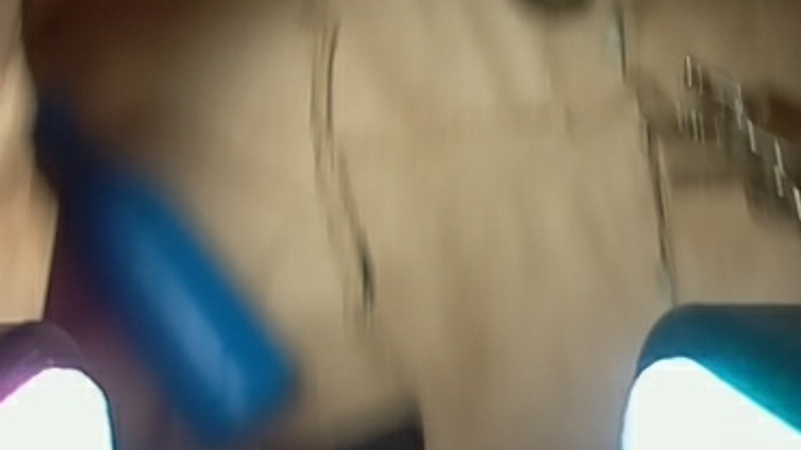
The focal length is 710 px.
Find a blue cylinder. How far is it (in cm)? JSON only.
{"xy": [222, 371], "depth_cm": 18.5}
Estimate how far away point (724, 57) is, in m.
0.235
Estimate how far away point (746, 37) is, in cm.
23.5
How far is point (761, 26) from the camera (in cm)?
23.4
